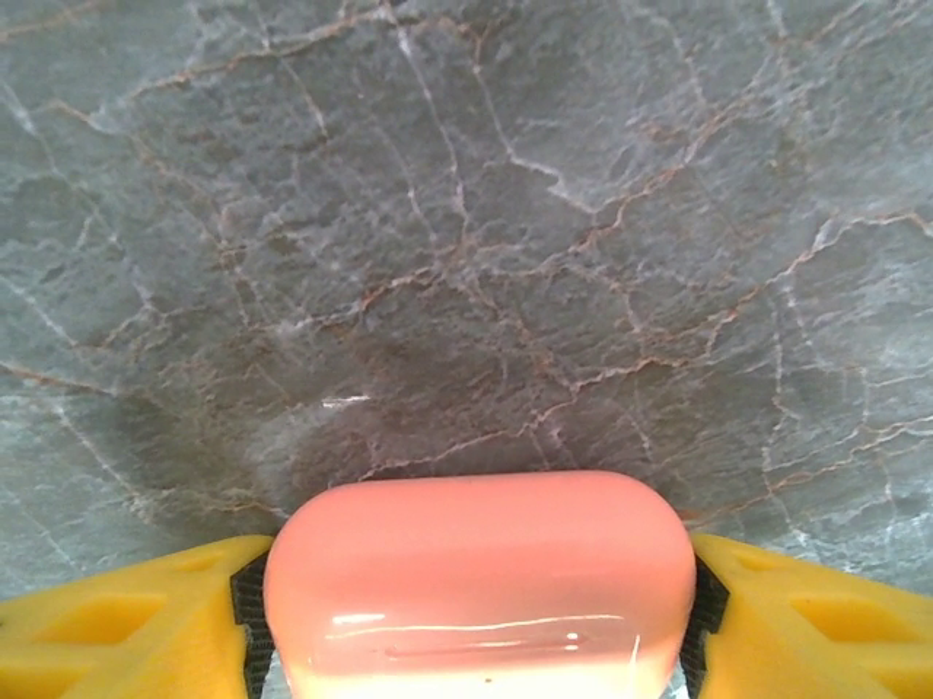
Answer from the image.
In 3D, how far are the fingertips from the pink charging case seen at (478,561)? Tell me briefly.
About 22 millimeters.
